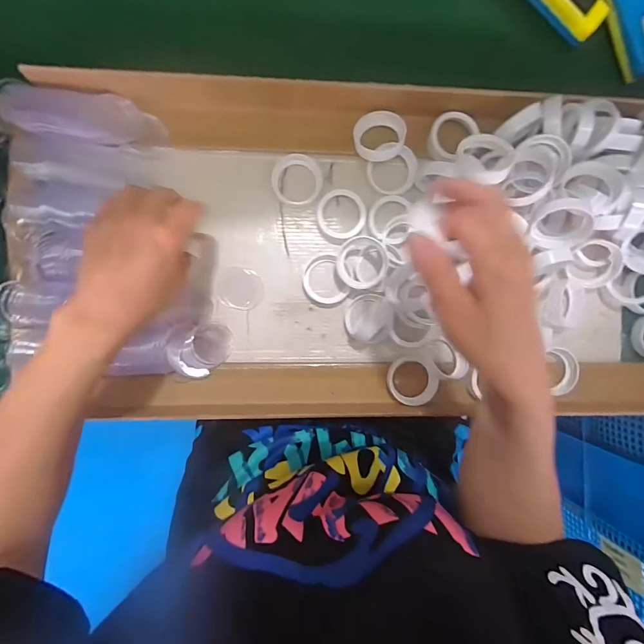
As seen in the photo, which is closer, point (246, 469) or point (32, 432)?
point (32, 432)

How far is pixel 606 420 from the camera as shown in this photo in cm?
72.8

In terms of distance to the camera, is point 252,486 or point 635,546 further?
point 635,546

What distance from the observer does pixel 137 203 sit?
27.9 cm

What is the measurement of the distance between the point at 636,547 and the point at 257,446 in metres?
0.745

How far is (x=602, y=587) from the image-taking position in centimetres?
25.9

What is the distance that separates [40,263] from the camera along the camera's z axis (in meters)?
0.349

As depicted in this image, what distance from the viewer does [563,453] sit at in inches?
32.87

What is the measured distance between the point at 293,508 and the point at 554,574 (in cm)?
19.8

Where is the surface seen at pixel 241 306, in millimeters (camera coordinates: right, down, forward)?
(-89, -18, 399)

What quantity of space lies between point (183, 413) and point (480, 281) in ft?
1.089

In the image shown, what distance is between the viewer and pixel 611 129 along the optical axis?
353mm

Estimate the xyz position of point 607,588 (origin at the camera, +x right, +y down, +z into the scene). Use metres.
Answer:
(0.205, 0.191, 0.257)

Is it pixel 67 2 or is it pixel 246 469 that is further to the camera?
pixel 67 2

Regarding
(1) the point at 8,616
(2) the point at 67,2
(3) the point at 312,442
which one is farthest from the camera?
(2) the point at 67,2

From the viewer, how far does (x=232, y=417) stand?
1.359ft

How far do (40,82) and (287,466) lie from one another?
44.6 centimetres

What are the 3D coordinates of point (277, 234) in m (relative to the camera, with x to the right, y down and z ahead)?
(-0.050, -0.098, 0.401)

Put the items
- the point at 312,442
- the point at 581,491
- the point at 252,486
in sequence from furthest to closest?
the point at 581,491 > the point at 312,442 > the point at 252,486

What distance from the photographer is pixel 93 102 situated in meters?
0.359

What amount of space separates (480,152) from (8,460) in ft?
1.637

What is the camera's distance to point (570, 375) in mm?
407

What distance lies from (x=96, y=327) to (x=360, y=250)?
26.1 centimetres
